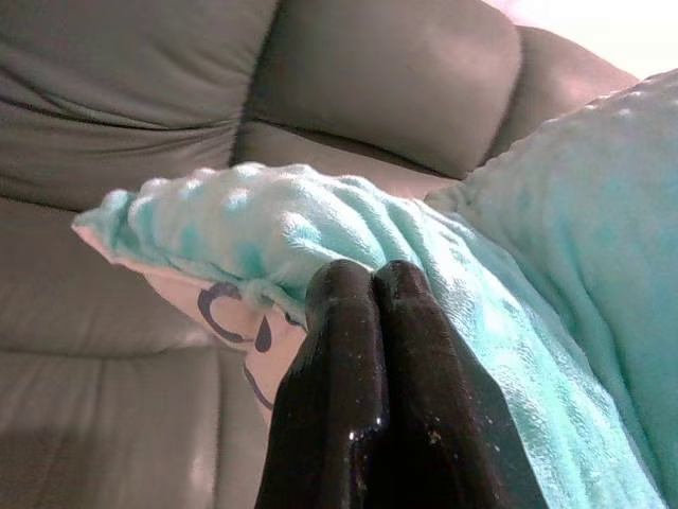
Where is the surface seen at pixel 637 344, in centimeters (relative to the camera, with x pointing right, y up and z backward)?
(10.2, -3.1, -14.8)

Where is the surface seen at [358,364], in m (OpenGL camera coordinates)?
(0.002, -0.016, -0.062)

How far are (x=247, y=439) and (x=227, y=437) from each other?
0.078ft

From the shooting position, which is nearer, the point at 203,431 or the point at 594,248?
the point at 594,248

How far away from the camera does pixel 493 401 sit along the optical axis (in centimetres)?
6.2

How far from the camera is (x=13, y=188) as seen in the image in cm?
64.0

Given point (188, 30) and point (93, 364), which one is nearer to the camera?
point (93, 364)

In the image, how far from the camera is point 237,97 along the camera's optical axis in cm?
78.7

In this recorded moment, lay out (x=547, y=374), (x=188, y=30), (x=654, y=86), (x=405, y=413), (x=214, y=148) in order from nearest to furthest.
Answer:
(x=405, y=413), (x=547, y=374), (x=654, y=86), (x=188, y=30), (x=214, y=148)

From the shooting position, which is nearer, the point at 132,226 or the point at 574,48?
the point at 132,226

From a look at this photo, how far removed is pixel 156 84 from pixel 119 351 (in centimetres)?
41.3

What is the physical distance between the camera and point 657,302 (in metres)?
0.15

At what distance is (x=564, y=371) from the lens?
130 mm

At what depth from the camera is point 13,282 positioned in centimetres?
54.7

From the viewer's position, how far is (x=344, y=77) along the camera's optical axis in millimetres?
808

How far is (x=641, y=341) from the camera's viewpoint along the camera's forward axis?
147 millimetres

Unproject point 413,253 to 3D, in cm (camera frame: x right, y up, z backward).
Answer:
(2.1, 0.1, -12.8)

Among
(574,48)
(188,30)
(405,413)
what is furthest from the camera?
(574,48)

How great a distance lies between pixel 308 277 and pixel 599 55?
1.32 m

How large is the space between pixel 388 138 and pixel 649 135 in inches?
29.01

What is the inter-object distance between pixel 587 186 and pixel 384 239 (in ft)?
0.36

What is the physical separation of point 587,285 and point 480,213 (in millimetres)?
67

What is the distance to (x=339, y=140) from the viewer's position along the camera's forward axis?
2.948 feet
